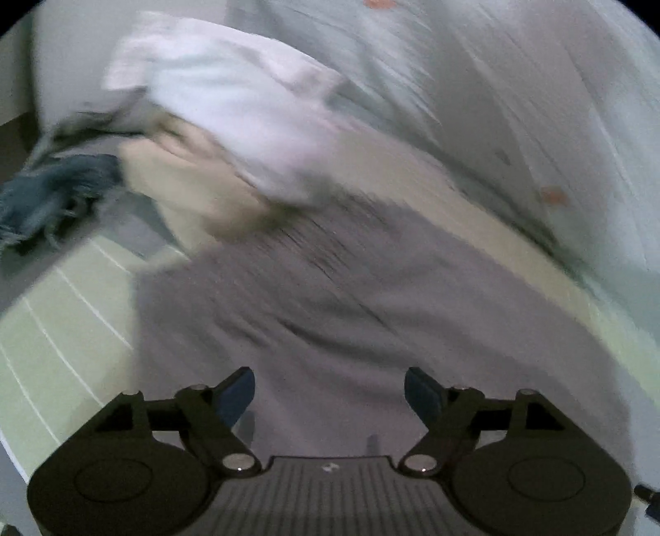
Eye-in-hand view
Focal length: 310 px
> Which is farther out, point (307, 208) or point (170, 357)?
point (307, 208)
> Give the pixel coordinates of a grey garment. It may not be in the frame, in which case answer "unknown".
(351, 313)
